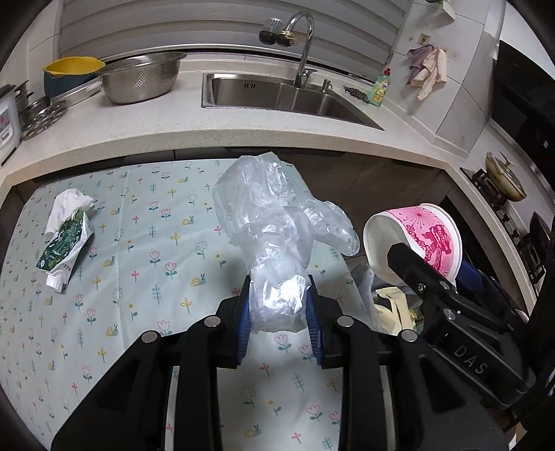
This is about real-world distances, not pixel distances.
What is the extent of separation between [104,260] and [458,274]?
0.417m

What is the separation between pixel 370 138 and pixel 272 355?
0.554 metres

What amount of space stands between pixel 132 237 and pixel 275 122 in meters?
0.356

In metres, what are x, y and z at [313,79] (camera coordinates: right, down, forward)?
(0.161, -0.678, 0.822)

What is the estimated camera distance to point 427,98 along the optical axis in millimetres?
700

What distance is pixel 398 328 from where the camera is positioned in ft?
1.068

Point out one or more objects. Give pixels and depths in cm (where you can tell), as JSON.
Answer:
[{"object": "kitchen counter", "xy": [208, 128], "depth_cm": 35.4}, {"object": "colander", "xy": [142, 80], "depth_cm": 35.2}, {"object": "white tissue", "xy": [68, 207]}, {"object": "steel sink", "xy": [284, 97], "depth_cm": 78.4}, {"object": "floral tablecloth", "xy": [139, 278], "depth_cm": 22.5}, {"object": "crumpled clear plastic bag", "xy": [274, 229]}]

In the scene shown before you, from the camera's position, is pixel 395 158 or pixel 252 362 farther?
pixel 395 158

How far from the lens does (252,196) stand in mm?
119

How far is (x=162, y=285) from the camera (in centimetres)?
22.9

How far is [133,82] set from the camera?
1.122 feet

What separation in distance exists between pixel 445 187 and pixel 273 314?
3.288ft

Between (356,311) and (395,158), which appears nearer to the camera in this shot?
(356,311)

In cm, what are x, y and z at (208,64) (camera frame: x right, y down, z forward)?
(-28.1, -64.5, 64.7)

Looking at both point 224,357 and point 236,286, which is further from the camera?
point 236,286

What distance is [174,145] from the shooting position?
0.352 meters

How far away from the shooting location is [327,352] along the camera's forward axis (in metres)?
0.065

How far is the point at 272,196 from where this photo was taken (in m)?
0.120
